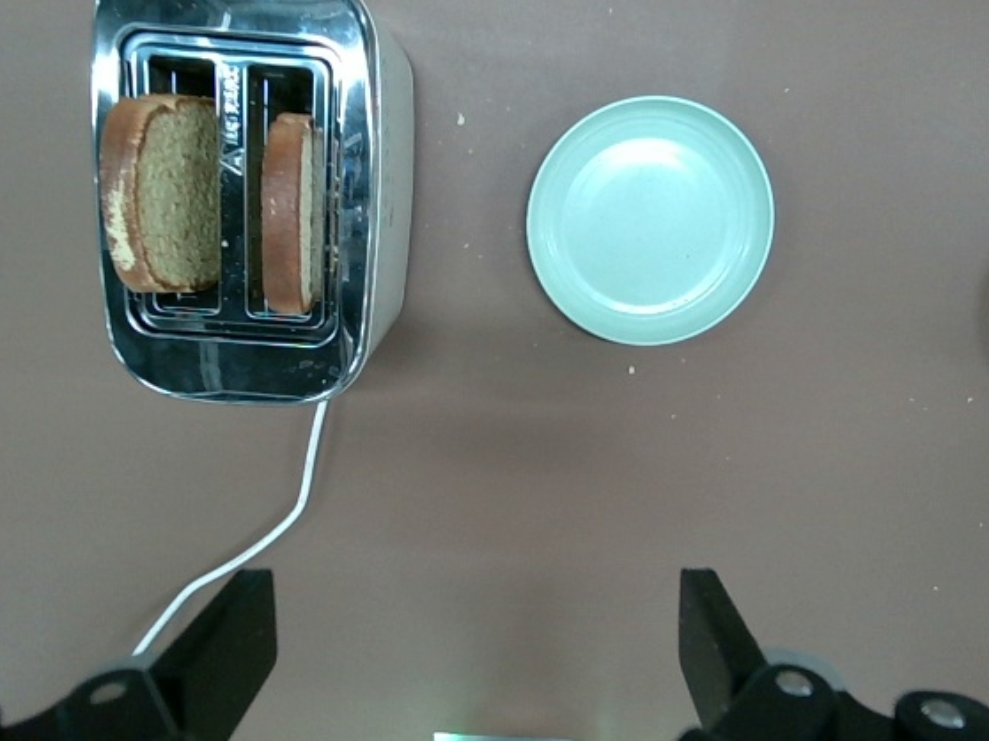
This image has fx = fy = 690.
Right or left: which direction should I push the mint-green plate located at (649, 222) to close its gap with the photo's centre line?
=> left
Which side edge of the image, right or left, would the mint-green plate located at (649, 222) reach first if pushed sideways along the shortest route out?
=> right
